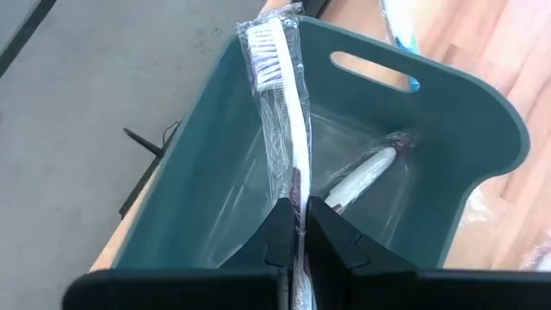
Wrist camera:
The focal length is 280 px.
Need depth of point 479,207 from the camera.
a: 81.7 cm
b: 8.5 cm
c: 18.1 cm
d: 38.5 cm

c: 18.1 cm

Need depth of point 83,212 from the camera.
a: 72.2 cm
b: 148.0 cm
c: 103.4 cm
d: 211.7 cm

c: 103.4 cm

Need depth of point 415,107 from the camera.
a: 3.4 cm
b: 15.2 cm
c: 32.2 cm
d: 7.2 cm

b: 15.2 cm

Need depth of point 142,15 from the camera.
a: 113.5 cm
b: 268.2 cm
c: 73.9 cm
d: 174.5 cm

a: 113.5 cm

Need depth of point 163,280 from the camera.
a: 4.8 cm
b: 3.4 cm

b: 3.4 cm

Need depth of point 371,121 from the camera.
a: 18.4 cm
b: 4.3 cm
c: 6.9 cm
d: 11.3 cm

a: 18.4 cm

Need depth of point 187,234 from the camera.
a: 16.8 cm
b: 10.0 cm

a: 16.8 cm

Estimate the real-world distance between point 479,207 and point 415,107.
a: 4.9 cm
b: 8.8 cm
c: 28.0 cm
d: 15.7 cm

b: 8.8 cm

